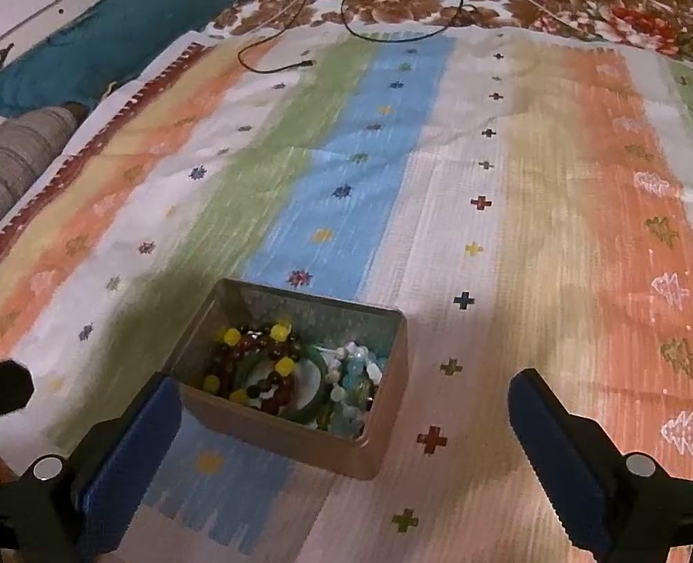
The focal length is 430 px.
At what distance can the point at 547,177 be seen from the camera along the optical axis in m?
0.398

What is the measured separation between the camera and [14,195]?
22.45 inches

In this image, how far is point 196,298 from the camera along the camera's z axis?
14.75 inches

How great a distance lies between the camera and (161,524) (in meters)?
0.238

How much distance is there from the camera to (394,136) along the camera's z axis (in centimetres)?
48.4

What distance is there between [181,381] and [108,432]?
205mm

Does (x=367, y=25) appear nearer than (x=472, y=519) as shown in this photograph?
No

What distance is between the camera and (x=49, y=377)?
33.5 centimetres

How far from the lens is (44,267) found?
0.441 m

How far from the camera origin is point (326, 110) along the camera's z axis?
1.806 feet

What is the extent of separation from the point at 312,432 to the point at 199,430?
0.118m

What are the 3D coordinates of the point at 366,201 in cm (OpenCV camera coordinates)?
(2.0, -8.0, 42.4)

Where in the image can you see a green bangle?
(315, 358)

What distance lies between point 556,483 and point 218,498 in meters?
0.239

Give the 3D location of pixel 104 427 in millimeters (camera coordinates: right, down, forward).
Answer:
(-55, 34, 83)

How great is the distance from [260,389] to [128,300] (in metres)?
0.178

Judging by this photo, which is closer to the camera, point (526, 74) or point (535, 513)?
point (535, 513)

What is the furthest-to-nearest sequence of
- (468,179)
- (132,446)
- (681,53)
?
1. (681,53)
2. (468,179)
3. (132,446)

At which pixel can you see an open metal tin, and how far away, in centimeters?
(391,366), 24.4 centimeters
